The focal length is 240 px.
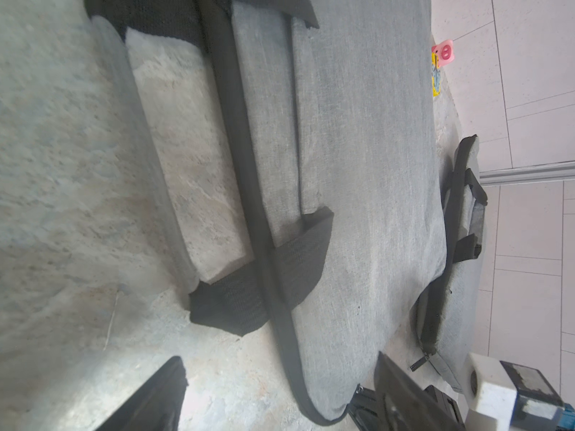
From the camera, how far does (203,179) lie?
0.115 meters

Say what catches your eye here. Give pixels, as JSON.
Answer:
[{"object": "black handle strap", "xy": [300, 261]}]

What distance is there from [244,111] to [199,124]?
0.071 feet

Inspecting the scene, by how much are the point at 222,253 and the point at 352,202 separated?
3.50 inches

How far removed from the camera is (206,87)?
0.365ft

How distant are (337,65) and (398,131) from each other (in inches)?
3.47

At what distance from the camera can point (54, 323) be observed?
0.291 ft

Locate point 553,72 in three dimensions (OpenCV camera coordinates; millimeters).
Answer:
(480, -241, 448)

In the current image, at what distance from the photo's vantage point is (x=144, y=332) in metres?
0.109

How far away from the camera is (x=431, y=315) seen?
1.156 feet

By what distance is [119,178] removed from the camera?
103 millimetres

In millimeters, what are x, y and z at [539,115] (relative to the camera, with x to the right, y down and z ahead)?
(547, -202, 535)

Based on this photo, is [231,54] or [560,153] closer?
[231,54]

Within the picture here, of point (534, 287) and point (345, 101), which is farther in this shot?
point (534, 287)

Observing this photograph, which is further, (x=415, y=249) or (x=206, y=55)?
(x=415, y=249)

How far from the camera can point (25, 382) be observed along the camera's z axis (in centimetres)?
8.3

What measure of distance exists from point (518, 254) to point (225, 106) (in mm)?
860

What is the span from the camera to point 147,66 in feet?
0.337
